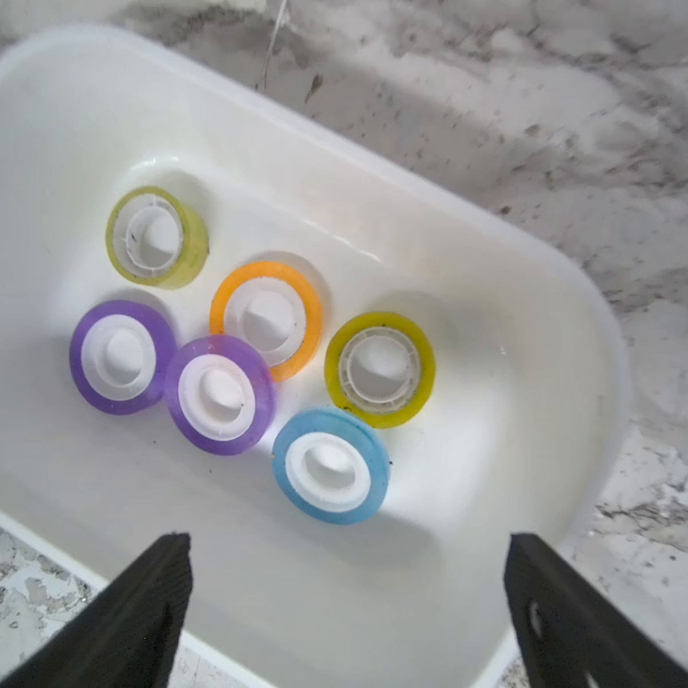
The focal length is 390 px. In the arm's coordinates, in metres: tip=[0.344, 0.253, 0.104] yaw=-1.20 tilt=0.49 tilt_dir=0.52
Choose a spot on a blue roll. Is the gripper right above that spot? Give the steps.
Blue roll: at (329, 450)
Where the gripper would land: (354, 465)
Offset right in the image ≈ -0.013 m
Offset up in the image ≈ 0.003 m
Image right, in the arm's axes = (cos(yaw), sin(yaw)) = (cos(-1.20), sin(-1.20)) = (0.362, -0.932)
Image up, in the arm's axes = (-sin(yaw), cos(yaw)) = (0.932, 0.362)
Move = offset right × image right + offset up × image up = -0.013 × (0.362, -0.932) + 0.003 × (0.932, 0.362) = (-0.002, 0.013) m
New position = tip + move = (0.344, 0.253) + (-0.002, 0.013) = (0.342, 0.266) m
Length of the move = √((-0.002)² + 0.013²) = 0.013 m
Lined up (within 0.02 m)? 0.013 < 0.02, so yes
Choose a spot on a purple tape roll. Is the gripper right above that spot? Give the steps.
Purple tape roll: at (122, 350)
Where the gripper would land: (354, 465)
Offset right in the image ≈ -0.120 m
Offset up in the image ≈ 0.048 m
Image right, in the arm's axes = (cos(yaw), sin(yaw)) = (cos(-1.20), sin(-1.20)) = (0.362, -0.932)
Image up, in the arm's axes = (-sin(yaw), cos(yaw)) = (0.932, 0.362)
Move = offset right × image right + offset up × image up = -0.120 × (0.362, -0.932) + 0.048 × (0.932, 0.362) = (0.001, 0.129) m
New position = tip + move = (0.344, 0.253) + (0.001, 0.129) = (0.345, 0.382) m
Length of the move = √(0.001² + 0.129²) = 0.129 m
Lined up (within 0.02 m)? 0.129 ≥ 0.02, so no
